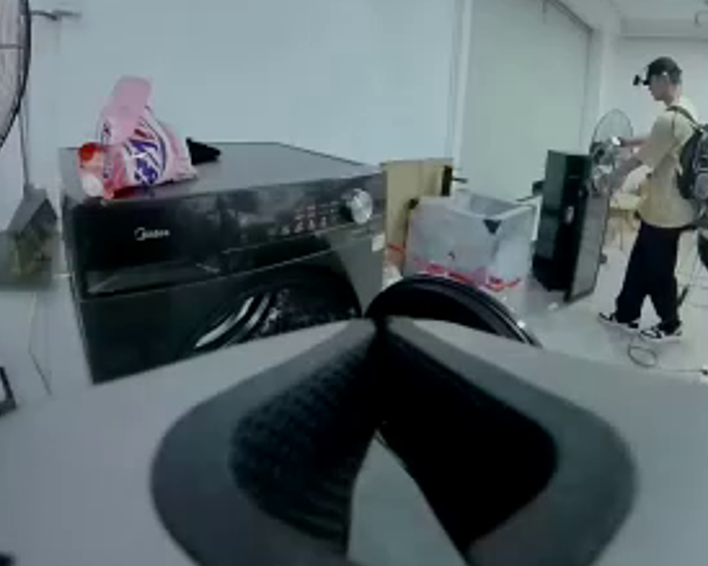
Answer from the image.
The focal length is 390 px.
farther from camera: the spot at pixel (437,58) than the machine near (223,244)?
yes
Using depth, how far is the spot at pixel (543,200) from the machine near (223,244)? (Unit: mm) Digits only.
2832
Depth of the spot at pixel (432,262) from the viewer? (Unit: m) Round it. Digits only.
1.94
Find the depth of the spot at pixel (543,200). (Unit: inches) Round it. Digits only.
111
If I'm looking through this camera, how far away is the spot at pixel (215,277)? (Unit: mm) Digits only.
613
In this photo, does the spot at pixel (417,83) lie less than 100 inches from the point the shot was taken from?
yes
